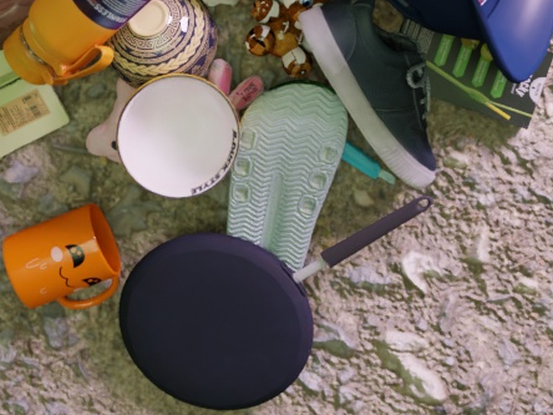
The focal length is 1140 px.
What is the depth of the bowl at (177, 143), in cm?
109.7
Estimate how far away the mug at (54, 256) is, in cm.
116.7
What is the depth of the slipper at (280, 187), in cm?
114.0
